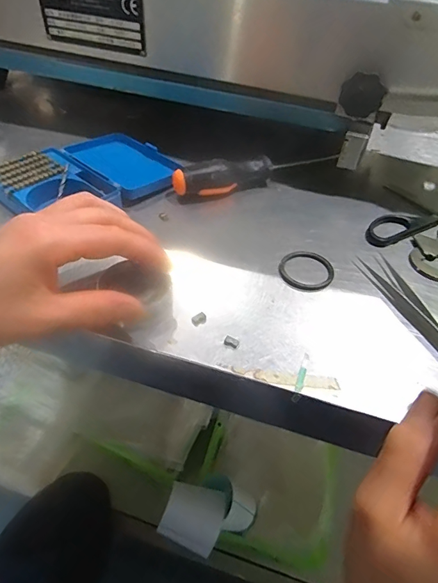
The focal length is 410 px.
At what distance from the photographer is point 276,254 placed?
333mm

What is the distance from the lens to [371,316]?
291mm

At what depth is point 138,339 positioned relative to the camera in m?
0.268

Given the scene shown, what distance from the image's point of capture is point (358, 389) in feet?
0.812

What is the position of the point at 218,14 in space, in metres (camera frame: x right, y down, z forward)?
(-0.001, -0.430, 0.641)

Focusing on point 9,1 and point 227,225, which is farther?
point 9,1

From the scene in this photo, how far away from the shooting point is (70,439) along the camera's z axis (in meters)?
0.772

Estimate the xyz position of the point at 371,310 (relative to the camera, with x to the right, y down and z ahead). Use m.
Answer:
(0.108, 0.014, 0.295)

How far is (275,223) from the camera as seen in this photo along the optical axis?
36.4 centimetres

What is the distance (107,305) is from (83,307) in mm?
14

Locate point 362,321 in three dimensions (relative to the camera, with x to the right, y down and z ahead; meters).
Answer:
(0.100, 0.021, 0.289)

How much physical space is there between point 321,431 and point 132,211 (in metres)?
0.234

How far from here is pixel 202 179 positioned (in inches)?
14.52

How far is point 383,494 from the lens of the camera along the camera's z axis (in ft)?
0.634

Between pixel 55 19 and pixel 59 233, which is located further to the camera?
pixel 55 19

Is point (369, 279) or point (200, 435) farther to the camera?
point (200, 435)

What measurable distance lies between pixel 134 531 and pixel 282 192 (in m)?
0.565

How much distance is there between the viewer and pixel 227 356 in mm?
263

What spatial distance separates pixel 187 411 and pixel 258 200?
1.458ft

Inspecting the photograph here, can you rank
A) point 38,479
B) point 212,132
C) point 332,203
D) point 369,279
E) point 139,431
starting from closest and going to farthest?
1. point 369,279
2. point 332,203
3. point 212,132
4. point 139,431
5. point 38,479

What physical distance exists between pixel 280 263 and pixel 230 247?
0.144ft

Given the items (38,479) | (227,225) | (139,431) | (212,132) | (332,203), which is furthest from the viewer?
(38,479)

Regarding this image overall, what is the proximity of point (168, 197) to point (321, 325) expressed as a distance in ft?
0.619
